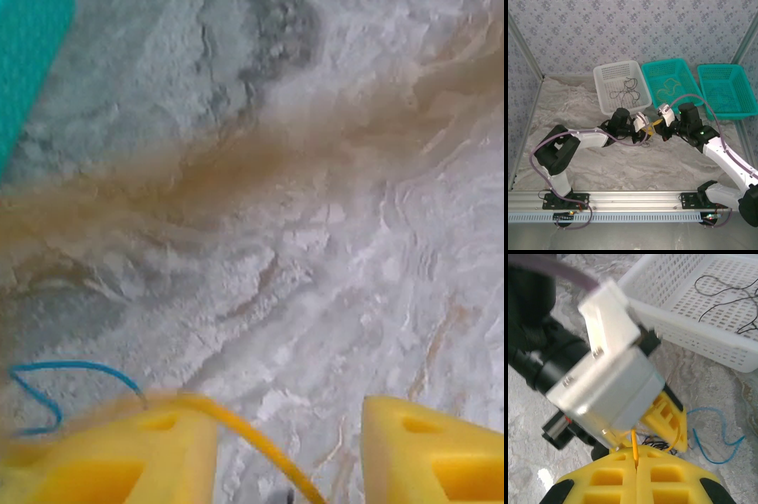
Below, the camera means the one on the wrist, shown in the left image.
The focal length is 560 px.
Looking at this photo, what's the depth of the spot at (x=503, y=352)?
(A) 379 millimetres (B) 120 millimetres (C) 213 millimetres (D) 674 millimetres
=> C
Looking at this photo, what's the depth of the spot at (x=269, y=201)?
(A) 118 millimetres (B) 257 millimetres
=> B
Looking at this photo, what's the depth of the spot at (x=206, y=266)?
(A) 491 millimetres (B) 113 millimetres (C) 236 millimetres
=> C
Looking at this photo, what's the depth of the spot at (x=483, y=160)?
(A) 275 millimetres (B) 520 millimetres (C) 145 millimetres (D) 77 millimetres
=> A
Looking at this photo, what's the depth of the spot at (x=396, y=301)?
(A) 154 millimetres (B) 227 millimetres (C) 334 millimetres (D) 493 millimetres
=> B
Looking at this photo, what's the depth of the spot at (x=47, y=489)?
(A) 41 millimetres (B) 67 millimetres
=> B
